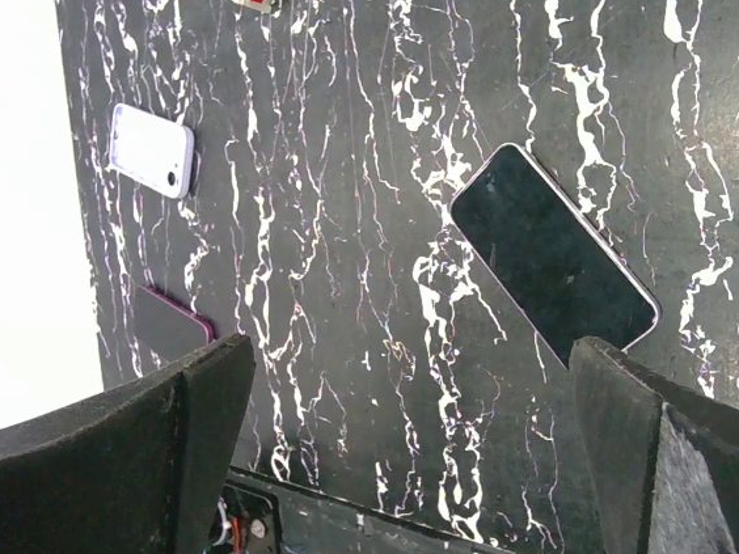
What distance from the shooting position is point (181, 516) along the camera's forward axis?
0.365ft

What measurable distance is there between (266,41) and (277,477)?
410 millimetres

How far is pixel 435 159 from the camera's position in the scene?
40.4 centimetres

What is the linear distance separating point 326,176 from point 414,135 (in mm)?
97

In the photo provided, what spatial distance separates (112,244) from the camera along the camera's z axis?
753 millimetres

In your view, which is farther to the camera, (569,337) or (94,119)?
(94,119)

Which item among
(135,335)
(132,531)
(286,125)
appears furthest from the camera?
(135,335)

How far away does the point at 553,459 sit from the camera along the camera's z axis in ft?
1.193

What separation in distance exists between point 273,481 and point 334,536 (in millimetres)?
90

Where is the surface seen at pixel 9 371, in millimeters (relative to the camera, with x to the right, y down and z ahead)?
(-453, 120, 775)

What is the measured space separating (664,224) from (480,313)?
0.138m

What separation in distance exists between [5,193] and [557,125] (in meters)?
0.716

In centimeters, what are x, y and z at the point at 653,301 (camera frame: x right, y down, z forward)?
(16.1, 1.4, 30.5)

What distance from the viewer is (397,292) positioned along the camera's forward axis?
0.441m

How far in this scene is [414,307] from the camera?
43.1 centimetres

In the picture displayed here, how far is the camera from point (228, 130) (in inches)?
22.25

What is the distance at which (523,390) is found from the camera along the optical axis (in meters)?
0.374

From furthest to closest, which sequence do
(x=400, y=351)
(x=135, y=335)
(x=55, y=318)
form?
1. (x=55, y=318)
2. (x=135, y=335)
3. (x=400, y=351)

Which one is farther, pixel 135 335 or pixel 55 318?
pixel 55 318

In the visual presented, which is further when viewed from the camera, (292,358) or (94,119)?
(94,119)

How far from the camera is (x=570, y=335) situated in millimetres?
339

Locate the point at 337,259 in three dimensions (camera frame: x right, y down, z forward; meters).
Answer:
(-0.025, -0.014, 0.482)

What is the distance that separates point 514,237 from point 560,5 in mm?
142
